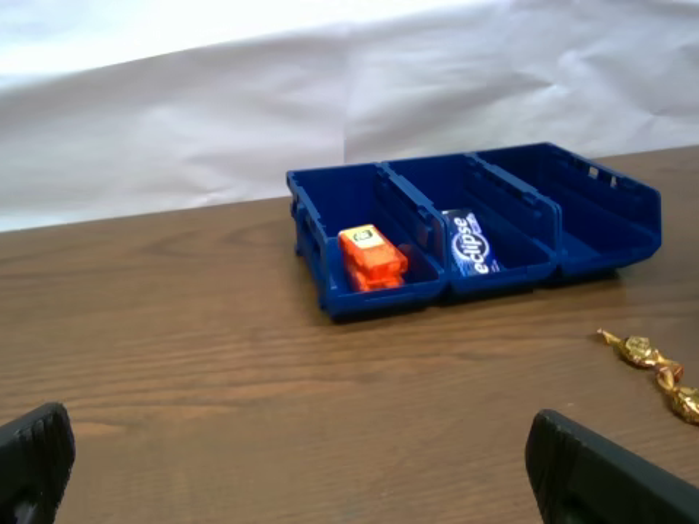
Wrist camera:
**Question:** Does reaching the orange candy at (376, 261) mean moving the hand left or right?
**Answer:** right

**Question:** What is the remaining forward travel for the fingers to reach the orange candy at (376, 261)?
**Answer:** approximately 0.289m

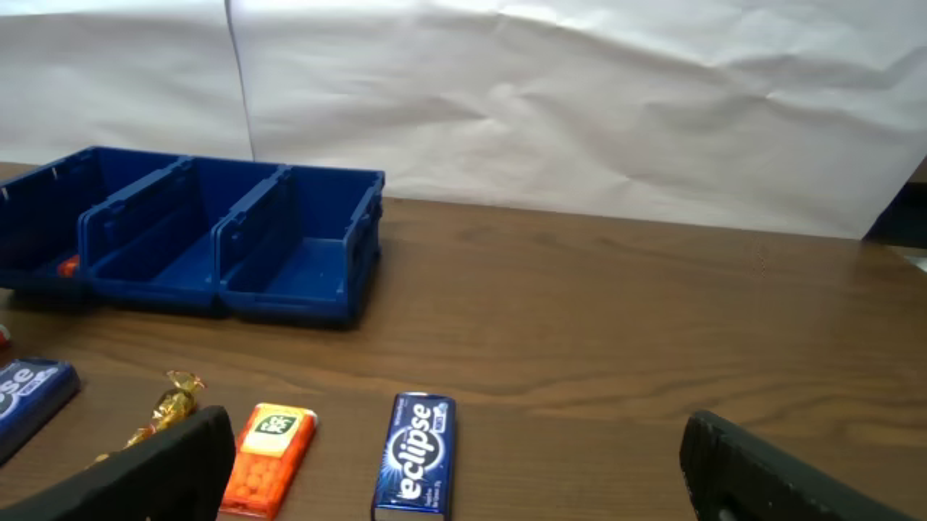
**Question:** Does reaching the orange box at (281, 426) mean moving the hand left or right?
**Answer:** left

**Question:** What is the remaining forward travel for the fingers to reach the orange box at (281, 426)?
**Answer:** approximately 0.125m

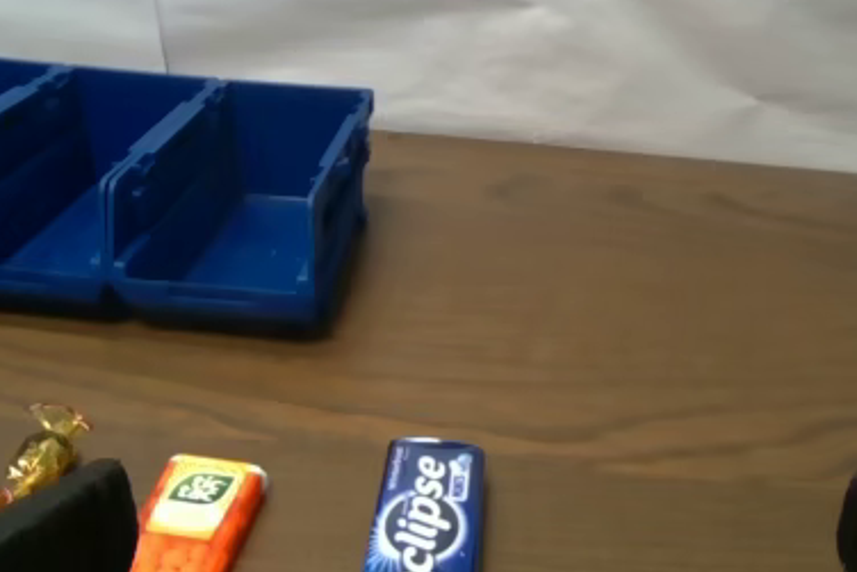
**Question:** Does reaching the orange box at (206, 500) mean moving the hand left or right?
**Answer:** left

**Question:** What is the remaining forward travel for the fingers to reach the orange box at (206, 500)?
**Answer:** approximately 0.120m

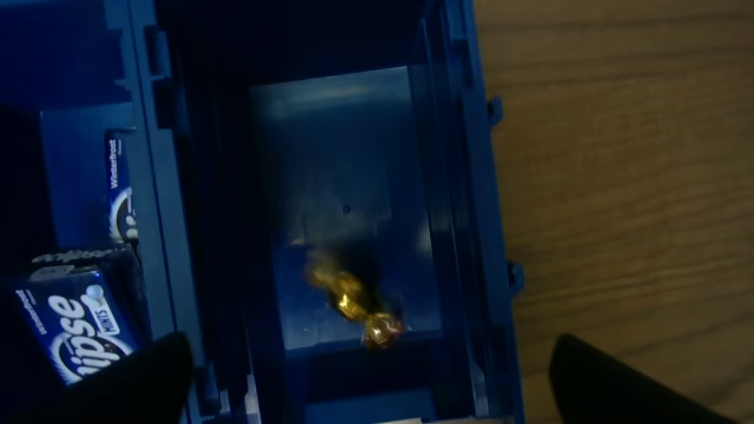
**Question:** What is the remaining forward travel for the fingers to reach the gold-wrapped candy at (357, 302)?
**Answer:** approximately 0.066m

